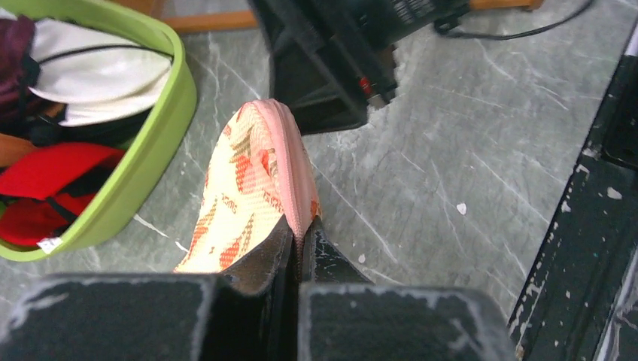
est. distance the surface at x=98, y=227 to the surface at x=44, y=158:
3.2 inches
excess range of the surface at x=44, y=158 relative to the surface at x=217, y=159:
3.1 inches
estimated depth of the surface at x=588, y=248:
11.0 inches
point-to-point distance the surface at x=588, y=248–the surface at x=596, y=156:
3.5 inches
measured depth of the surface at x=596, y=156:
11.8 inches
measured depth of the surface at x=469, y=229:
11.9 inches
